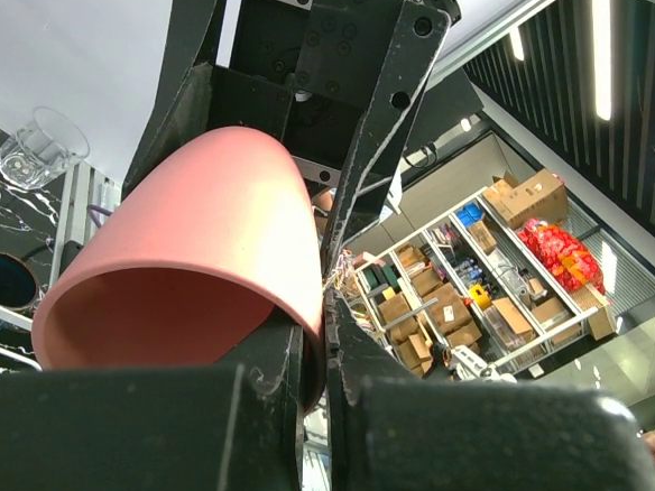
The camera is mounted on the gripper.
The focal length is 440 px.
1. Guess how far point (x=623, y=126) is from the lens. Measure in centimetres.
About 341.2 centimetres.
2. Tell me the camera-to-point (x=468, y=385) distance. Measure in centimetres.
About 3.3 centimetres.
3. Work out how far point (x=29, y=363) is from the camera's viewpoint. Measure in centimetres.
About 44.5 centimetres.
